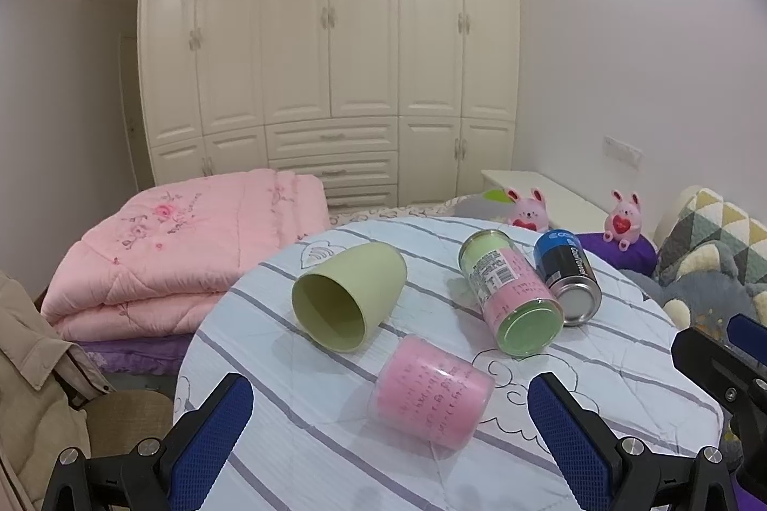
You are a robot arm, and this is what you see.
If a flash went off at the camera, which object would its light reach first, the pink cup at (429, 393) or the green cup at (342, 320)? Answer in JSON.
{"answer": "the pink cup"}
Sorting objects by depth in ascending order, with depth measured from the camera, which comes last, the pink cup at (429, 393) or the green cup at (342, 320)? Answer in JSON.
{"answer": "the green cup"}
